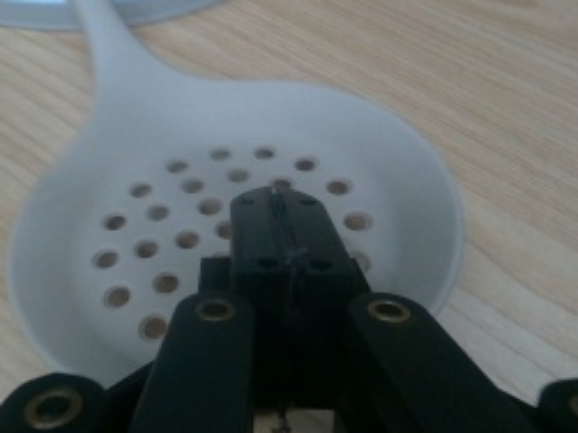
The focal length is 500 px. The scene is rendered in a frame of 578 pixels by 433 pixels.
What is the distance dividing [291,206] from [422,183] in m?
0.066

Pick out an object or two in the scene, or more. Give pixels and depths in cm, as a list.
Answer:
- slotted spoon [192,224]: 12.9 cm

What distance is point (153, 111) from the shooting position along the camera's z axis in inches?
6.08

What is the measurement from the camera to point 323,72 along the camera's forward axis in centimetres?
17.5

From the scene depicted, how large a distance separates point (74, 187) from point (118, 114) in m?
0.029

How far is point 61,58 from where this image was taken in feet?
0.533

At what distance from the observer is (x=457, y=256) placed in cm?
14.7

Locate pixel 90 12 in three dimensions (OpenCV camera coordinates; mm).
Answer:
(-67, -70, 162)

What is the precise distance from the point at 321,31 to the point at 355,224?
80mm

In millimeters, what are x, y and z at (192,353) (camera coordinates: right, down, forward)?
(-12, 18, 63)

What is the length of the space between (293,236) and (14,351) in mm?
83

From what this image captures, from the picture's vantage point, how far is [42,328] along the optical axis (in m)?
0.115

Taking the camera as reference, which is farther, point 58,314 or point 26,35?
point 26,35

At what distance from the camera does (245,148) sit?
15.2 centimetres

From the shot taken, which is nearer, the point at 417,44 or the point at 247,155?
the point at 247,155

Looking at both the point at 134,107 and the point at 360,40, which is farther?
the point at 360,40

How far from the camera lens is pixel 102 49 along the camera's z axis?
15.9 centimetres

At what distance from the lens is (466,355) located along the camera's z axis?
0.217 ft
